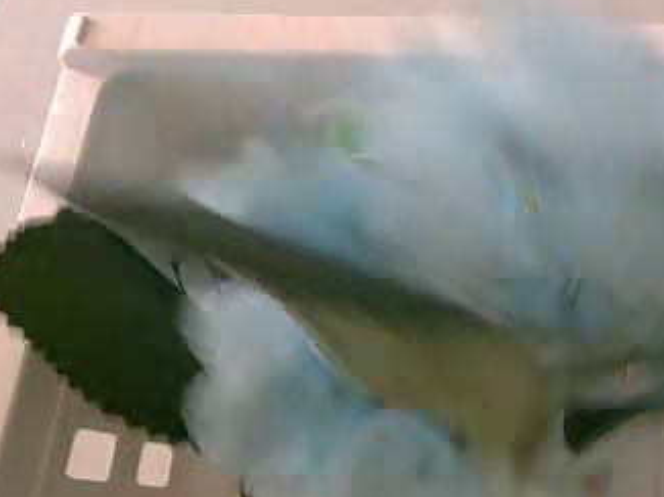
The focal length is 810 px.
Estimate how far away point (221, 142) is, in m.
0.278
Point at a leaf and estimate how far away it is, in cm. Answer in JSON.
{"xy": [101, 315], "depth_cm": 21.4}
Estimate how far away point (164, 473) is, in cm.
30.0
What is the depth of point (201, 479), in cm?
31.0
